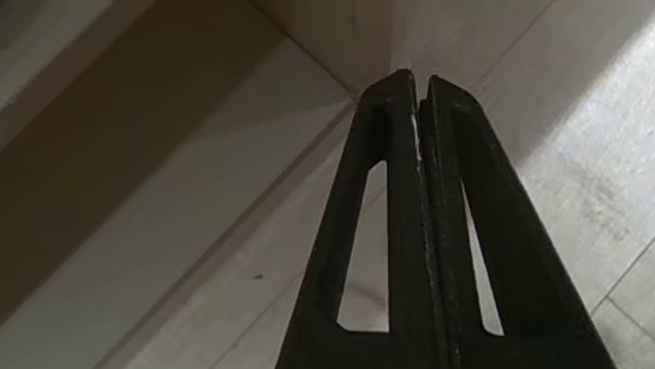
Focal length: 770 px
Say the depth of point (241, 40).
Its depth is about 0.601 m.

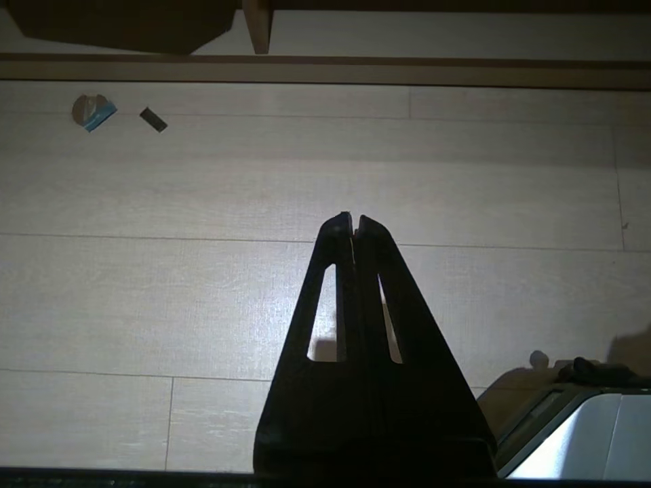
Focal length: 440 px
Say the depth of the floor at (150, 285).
Its depth is about 0.635 m.

